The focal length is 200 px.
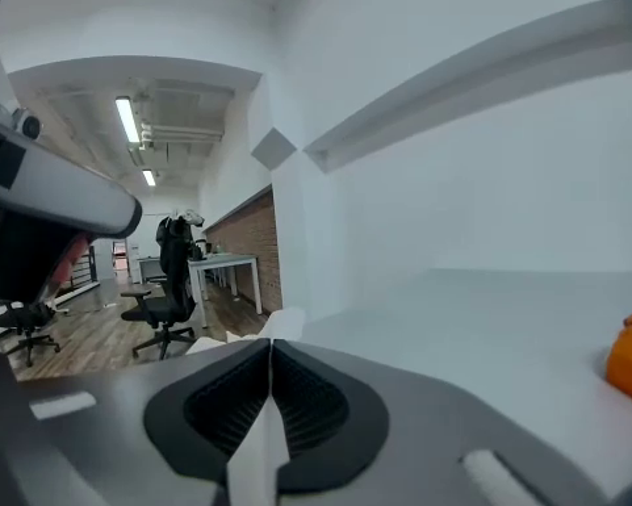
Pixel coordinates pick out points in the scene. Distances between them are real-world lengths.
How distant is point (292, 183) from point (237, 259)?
134.6 centimetres

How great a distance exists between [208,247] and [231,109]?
2.81 meters

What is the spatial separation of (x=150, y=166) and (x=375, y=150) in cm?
465.7

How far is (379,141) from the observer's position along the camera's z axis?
2.970 ft

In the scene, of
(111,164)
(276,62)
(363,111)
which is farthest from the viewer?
(111,164)

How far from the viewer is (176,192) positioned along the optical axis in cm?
443.5

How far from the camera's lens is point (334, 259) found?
4.162 feet

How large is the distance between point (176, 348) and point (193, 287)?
2.258ft

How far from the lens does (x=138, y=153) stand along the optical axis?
251.4 cm

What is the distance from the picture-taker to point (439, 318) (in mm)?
373

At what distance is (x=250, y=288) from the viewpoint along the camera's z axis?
2.63 m

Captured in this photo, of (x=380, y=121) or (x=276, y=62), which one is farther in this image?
(x=276, y=62)

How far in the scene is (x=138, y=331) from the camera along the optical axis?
162.3 centimetres

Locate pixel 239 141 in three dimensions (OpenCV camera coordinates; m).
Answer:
(-0.915, -1.406, 2.144)

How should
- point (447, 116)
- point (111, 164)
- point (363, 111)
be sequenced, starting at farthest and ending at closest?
point (111, 164) → point (363, 111) → point (447, 116)

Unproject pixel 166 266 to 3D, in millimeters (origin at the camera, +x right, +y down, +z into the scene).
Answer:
(-1117, 113, 1237)

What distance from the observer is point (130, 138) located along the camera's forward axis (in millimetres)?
2059

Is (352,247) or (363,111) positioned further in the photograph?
(352,247)

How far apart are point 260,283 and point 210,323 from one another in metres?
0.77

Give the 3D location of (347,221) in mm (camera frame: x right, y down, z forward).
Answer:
(187, -183, 1164)

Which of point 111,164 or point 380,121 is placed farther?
point 111,164

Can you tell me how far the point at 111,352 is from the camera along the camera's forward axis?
1.13 meters

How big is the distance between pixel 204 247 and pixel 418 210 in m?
3.77
